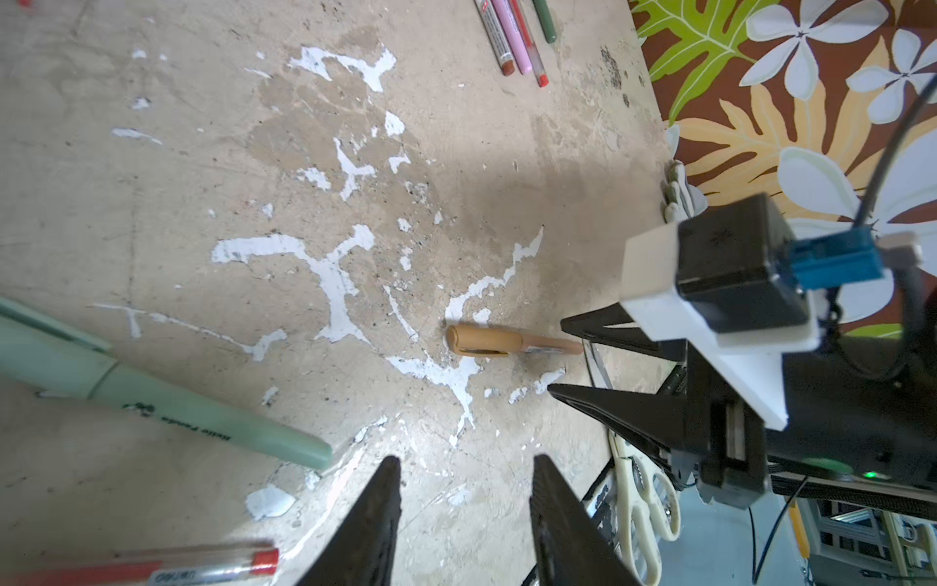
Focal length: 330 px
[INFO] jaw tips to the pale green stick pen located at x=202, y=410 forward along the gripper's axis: 0.024 m
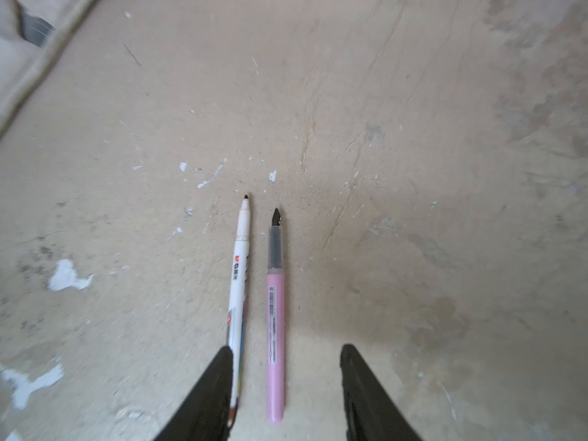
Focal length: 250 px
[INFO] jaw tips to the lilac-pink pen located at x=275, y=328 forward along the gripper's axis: 0.048 m
